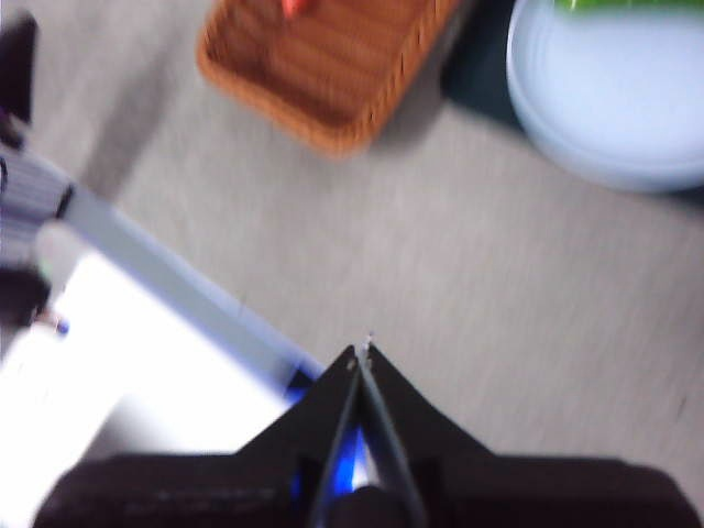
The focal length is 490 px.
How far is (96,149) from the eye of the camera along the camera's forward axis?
1.775ft

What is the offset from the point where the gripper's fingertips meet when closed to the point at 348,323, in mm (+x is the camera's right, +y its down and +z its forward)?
(-10, 25, 276)

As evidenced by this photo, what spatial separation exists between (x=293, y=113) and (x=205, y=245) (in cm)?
16.5

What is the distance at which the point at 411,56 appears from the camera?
35.7 centimetres

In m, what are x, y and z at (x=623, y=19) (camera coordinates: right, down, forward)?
(0.192, -0.178, 0.364)

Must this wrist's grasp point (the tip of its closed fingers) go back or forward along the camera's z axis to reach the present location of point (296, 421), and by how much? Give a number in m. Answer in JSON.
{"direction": "back", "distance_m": 0.045}

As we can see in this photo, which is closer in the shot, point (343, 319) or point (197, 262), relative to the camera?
point (343, 319)

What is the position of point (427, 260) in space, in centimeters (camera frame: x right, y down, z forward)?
(5.3, -0.2, 39.4)

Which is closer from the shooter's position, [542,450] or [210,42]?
[542,450]

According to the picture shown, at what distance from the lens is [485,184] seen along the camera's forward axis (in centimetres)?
38.7

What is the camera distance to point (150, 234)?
0.50 meters

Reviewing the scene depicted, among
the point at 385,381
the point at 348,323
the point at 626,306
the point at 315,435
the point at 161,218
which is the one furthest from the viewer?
the point at 161,218

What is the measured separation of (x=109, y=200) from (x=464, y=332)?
1.282 ft

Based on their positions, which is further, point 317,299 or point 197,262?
point 197,262

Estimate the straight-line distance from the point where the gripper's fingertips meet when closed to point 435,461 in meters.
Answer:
0.07

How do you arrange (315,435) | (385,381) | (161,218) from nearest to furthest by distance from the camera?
(315,435) < (385,381) < (161,218)

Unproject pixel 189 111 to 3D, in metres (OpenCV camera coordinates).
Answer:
(-0.172, -0.152, 0.502)

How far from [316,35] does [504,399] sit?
0.34 meters

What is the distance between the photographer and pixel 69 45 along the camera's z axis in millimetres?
580

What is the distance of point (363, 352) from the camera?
129 mm

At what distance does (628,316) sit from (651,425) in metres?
0.07

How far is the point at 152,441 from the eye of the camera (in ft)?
1.50

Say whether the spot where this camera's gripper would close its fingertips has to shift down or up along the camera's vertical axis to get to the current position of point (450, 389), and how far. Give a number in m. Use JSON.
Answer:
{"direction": "down", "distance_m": 0.070}

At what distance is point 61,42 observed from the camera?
58.6cm

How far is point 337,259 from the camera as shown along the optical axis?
1.385 feet

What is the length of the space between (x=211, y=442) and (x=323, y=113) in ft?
1.00

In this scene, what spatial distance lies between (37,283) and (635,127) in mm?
593
